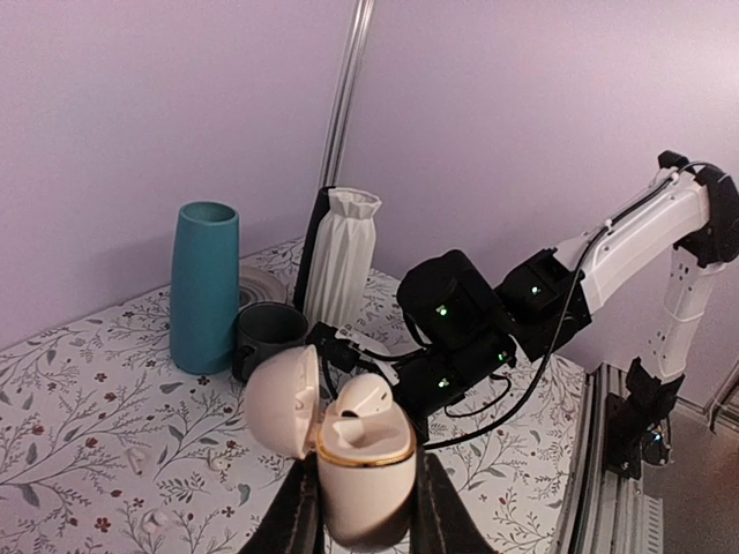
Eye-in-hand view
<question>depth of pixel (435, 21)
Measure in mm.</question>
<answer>around 696 mm</answer>
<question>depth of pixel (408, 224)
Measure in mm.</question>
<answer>around 871 mm</answer>
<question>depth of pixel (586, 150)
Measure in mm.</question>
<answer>around 627 mm</answer>
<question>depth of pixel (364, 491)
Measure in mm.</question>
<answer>around 69 mm</answer>
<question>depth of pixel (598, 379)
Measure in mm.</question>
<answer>around 676 mm</answer>
